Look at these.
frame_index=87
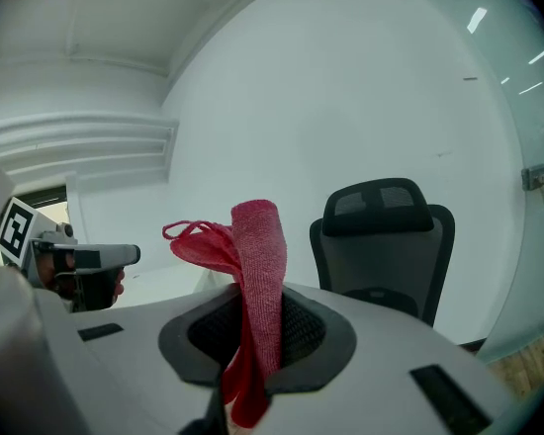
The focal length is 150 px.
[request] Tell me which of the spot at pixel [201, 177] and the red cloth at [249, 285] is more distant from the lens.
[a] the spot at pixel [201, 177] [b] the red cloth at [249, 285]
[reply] a
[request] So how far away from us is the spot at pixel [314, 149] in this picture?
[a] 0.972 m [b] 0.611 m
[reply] b
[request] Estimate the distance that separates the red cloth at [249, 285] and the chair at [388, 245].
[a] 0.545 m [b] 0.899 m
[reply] a
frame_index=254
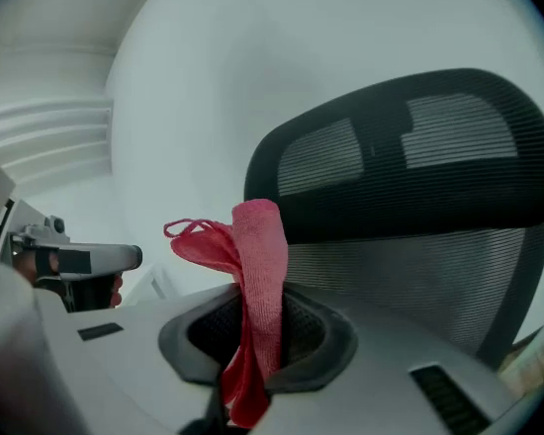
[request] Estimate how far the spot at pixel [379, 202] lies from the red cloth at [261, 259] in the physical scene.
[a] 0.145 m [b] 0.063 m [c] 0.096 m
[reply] a
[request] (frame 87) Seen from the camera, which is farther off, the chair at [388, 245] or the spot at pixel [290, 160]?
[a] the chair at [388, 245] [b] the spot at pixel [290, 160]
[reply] b
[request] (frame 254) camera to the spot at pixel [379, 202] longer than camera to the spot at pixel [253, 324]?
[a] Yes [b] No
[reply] a
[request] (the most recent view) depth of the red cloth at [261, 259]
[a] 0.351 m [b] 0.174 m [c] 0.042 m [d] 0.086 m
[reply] d
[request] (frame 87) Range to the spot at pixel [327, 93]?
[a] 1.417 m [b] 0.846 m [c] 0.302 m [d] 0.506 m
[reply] d
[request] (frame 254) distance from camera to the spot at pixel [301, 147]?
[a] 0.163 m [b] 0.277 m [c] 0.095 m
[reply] a
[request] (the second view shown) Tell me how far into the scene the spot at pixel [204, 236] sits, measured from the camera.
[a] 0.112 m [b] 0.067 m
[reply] a
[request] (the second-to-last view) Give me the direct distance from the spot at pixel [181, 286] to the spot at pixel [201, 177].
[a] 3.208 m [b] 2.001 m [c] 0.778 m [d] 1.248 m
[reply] c
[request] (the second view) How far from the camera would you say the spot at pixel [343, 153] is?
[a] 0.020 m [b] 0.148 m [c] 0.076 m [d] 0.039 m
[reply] b
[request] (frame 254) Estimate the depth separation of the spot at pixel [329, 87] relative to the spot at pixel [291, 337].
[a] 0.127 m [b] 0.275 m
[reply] a
